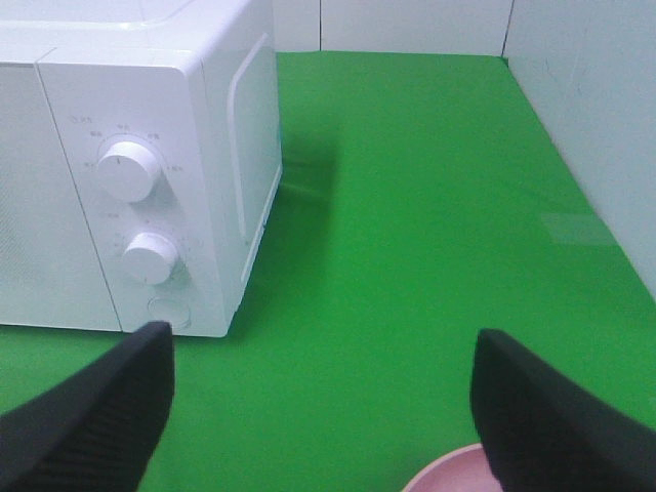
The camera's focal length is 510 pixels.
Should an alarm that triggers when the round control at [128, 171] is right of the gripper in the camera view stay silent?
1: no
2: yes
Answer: 2
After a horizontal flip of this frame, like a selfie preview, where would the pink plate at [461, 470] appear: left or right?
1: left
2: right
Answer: 1
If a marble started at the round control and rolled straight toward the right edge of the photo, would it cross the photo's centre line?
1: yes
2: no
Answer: 1
